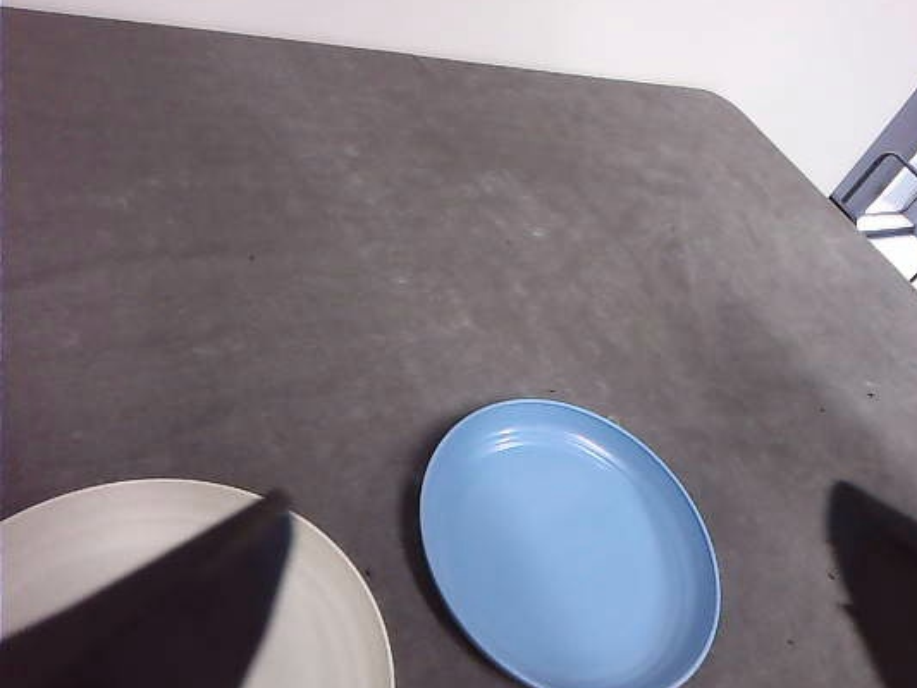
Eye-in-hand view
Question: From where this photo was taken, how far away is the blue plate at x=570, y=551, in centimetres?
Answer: Roughly 48.3cm.

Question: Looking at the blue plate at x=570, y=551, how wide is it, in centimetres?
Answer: It measures about 19.7cm.

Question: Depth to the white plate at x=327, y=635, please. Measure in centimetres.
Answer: It's about 38.5cm away.

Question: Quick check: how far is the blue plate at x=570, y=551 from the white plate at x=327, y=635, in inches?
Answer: Around 6.1in, point to point.

